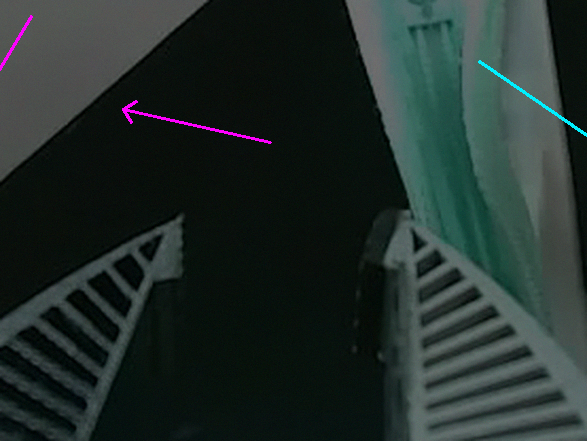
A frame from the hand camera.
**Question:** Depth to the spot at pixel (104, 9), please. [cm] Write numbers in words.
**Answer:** forty-one centimetres

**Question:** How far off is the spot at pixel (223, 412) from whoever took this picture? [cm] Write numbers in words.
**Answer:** forty centimetres

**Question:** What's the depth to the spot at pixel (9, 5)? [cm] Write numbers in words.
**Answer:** thirty-nine centimetres

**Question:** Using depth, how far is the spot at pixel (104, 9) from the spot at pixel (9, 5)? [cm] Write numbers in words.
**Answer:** four centimetres

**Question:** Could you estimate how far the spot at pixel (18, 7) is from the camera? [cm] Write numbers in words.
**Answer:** thirty-nine centimetres

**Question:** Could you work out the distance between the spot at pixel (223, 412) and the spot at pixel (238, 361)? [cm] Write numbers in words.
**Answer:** two centimetres

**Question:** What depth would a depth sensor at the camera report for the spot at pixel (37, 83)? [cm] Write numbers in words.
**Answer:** forty-two centimetres

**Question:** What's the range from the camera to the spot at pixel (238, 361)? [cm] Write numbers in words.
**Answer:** forty centimetres

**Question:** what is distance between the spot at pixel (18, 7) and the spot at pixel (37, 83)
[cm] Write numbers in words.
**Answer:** four centimetres

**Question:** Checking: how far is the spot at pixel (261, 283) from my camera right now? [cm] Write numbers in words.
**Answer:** forty-one centimetres

